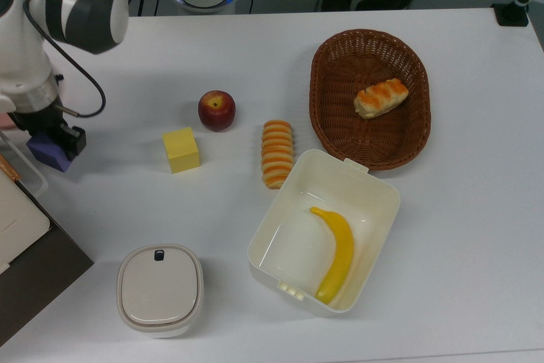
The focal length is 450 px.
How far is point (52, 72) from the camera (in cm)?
64.3
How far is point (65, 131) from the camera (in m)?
0.74
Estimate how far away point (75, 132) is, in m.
0.74
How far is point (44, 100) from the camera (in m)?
0.65
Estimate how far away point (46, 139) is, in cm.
83.6
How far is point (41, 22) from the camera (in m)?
0.60
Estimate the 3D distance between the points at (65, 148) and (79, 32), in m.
0.25
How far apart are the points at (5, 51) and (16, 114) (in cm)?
15.2
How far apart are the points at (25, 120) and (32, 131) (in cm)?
8.5
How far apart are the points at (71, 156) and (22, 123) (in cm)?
13.1
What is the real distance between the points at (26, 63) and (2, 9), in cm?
7.6
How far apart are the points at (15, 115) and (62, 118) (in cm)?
6.9
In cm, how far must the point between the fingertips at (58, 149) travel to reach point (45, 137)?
3.2
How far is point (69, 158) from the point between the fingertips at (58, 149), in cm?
3.7
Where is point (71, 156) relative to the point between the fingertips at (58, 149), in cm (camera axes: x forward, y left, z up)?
-1.8, -3.0, -1.3
